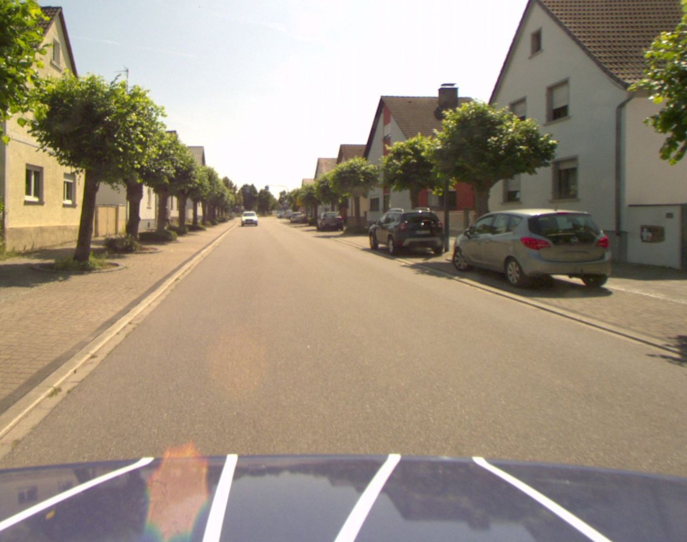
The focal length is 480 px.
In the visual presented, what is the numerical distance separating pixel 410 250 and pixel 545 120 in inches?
262

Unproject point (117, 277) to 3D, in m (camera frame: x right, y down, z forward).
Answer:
(-5.54, 0.21, 10.85)

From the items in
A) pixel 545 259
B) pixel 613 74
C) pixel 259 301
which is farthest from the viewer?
pixel 613 74

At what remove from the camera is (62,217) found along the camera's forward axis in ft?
56.1

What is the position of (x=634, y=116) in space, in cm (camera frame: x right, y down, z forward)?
(773, -439, 1514)

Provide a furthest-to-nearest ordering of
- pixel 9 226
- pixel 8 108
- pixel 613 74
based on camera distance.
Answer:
1. pixel 613 74
2. pixel 9 226
3. pixel 8 108

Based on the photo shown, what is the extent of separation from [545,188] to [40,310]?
17169 millimetres

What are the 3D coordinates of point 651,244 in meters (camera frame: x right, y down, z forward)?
(7.79, -0.84, 15.01)

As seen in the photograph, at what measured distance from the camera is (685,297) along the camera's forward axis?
35.1 feet

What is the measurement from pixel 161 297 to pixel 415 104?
31.9 metres

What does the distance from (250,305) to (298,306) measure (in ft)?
2.77

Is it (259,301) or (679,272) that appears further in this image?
(679,272)

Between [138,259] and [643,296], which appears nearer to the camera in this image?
[643,296]

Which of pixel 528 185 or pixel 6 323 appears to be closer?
pixel 6 323

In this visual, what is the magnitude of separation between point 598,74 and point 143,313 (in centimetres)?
1528

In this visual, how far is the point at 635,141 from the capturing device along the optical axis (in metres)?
15.2

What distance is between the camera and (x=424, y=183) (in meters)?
21.7

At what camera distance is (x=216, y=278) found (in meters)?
11.6

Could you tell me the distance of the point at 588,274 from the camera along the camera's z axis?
1044cm

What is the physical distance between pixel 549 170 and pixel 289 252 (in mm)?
9654

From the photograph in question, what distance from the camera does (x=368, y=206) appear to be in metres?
44.0

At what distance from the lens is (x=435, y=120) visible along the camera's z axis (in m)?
34.8

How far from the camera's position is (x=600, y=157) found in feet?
53.5
